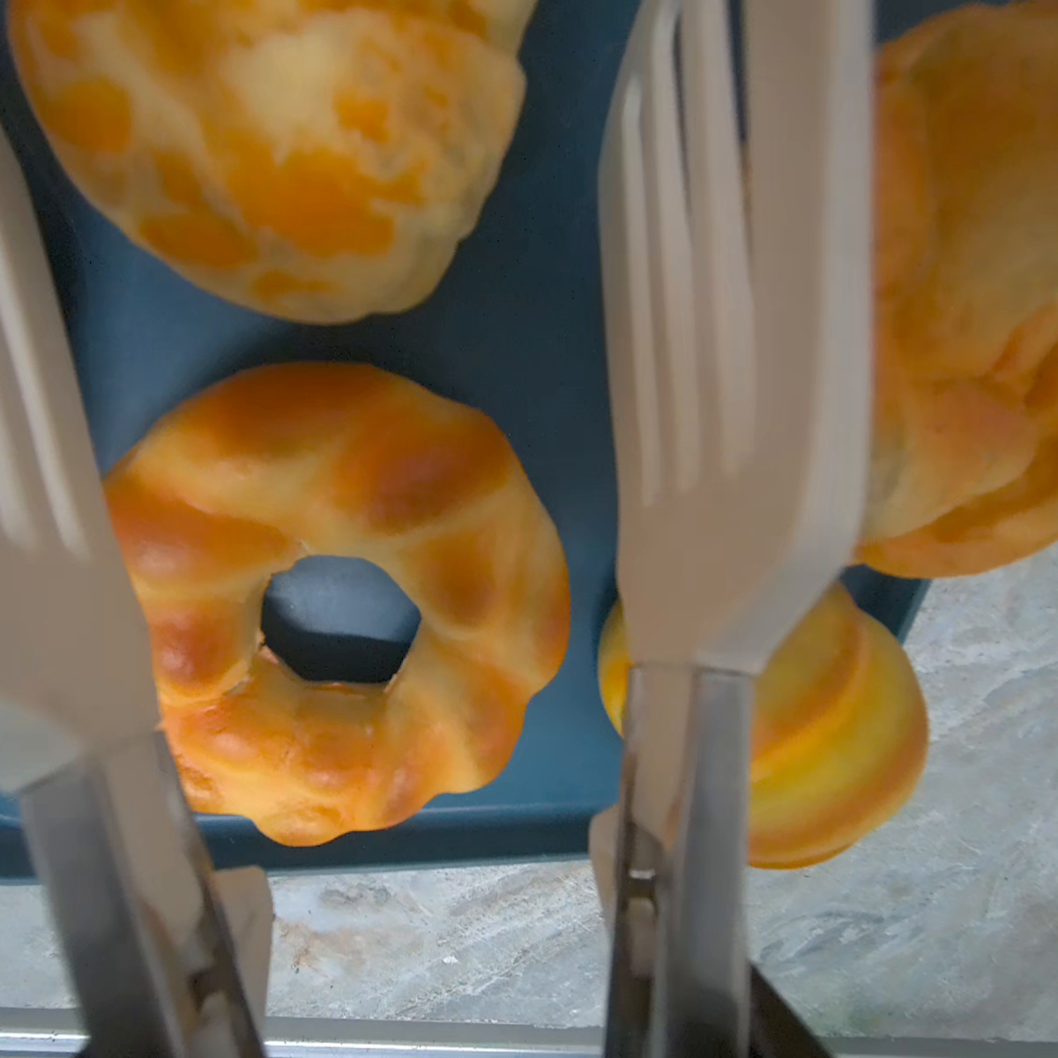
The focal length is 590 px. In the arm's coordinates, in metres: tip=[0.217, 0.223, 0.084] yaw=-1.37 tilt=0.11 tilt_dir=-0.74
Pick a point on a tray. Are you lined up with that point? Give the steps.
Tray: pixel (498, 343)
Going straight down, the gripper lands at: (417, 726)
Offset right in the picture ≈ 0.019 m
Offset up in the picture ≈ 0.076 m
Picture right, in the arm's axes = (cos(yaw), sin(yaw)) = (cos(-1.37), sin(-1.37)) = (0.199, -0.980)
Picture up, in the arm's axes = (-sin(yaw), cos(yaw)) = (0.980, 0.199)
Move = offset right · picture right + offset up · picture up = 0.019 · (0.199, -0.980) + 0.076 · (0.980, 0.199) = (0.078, -0.003) m
Target = tip + move = (0.217, 0.223) + (0.078, -0.003) = (0.295, 0.220) m
Distance to move = √(0.078² + (-0.003)²) = 0.078 m
Lined up (within 0.02 m)? 0.078 ≥ 0.02, so no
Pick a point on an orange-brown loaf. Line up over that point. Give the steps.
Orange-brown loaf: pixel (316, 457)
Going straight down, the gripper lands at: (417, 726)
Offset right in the picture ≈ -0.017 m
Offset up in the picture ≈ 0.060 m
Picture right, in the arm's axes = (cos(yaw), sin(yaw)) = (cos(-1.37), sin(-1.37)) = (0.199, -0.980)
Picture up, in the arm's axes = (-sin(yaw), cos(yaw)) = (0.980, 0.199)
Move = offset right · picture right + offset up · picture up = -0.017 · (0.199, -0.980) + 0.060 · (0.980, 0.199) = (0.055, 0.029) m
Target = tip + move = (0.217, 0.223) + (0.055, 0.029) = (0.272, 0.252) m
Distance to move = √(0.055² + 0.029²) = 0.062 m
Lined up before the move (within 0.02 m)? 0.062 ≥ 0.02, so no
